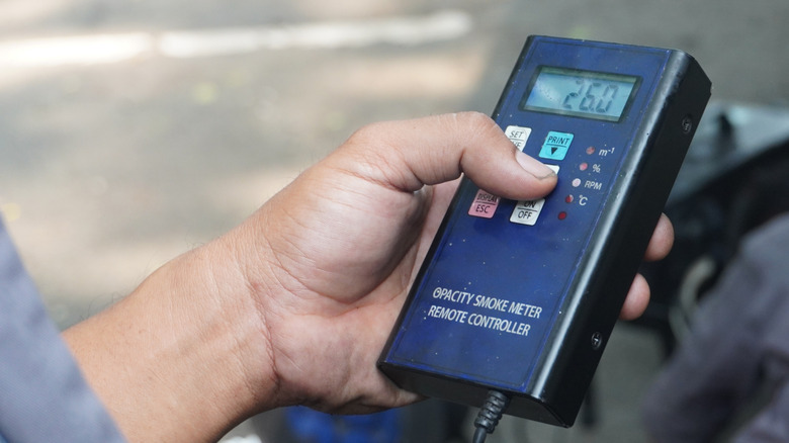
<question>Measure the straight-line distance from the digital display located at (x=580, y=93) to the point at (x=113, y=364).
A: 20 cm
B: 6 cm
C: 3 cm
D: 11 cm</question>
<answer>A</answer>
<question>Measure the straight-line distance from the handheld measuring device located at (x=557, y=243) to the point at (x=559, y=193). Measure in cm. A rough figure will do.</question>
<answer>2 cm.</answer>
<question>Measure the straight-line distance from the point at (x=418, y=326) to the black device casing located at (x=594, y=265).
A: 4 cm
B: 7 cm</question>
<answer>B</answer>
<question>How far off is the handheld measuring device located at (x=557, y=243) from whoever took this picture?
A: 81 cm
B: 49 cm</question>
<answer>B</answer>
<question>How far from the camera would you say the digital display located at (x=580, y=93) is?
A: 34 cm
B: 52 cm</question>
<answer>B</answer>
